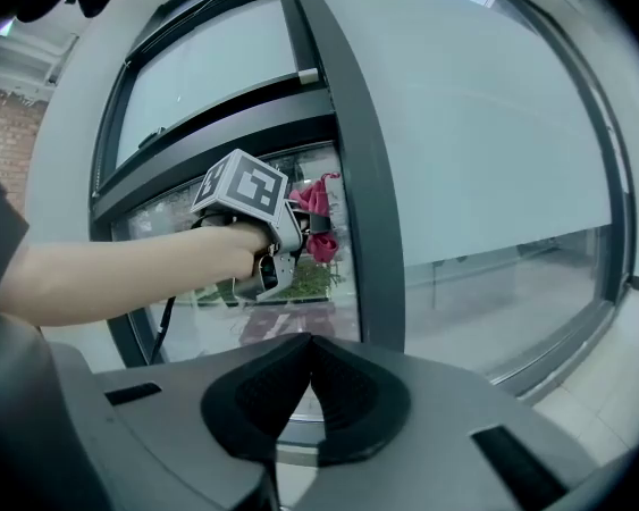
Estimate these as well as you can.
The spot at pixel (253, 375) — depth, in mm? Looks like 58 mm.
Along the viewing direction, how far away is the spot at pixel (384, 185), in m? The depth is 0.223 m.
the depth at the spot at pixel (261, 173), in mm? I'd say 167 mm.
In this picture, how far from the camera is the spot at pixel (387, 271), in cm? I'd say 23.6 cm.
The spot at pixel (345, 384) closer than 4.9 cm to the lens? no
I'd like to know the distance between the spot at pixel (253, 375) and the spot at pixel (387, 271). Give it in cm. Somewhere around 21.8 cm.
